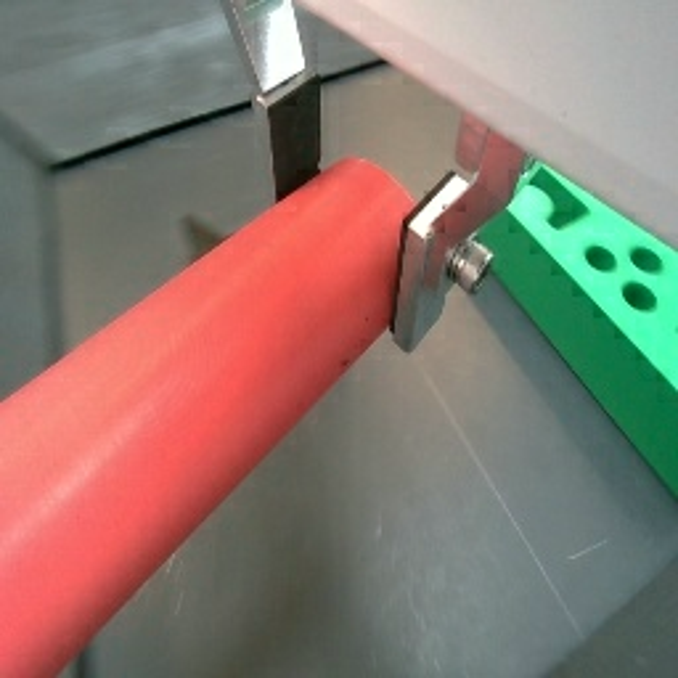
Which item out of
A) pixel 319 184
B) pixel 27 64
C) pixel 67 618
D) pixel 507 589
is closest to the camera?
pixel 67 618

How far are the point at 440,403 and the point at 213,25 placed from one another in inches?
16.64

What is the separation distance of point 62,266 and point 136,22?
235 mm

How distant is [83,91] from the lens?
0.45 m

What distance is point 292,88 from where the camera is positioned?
152 millimetres

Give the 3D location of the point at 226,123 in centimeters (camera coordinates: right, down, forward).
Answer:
(-12.3, -19.1, 48.4)

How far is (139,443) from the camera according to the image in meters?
0.10

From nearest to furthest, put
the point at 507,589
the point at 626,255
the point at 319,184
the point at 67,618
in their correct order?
the point at 67,618 → the point at 319,184 → the point at 507,589 → the point at 626,255

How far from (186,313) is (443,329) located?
24.8cm

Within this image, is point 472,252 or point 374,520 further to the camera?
point 374,520

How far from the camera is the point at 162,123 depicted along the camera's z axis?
0.47 meters

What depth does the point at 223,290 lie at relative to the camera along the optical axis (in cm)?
12.3

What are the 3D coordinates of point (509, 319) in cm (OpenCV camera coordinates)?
(14.4, -1.2, 33.2)

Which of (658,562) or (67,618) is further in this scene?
(658,562)

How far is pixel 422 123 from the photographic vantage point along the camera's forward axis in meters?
0.47

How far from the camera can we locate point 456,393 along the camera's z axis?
30.0cm

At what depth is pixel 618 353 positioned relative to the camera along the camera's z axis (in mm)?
268

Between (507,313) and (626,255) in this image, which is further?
(507,313)

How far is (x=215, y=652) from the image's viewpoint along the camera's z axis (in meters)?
0.23

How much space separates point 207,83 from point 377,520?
0.42 meters

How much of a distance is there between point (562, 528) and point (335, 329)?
20.4 cm

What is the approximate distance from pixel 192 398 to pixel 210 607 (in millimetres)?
165

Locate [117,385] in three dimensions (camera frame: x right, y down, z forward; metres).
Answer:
(-0.056, 0.009, 0.107)
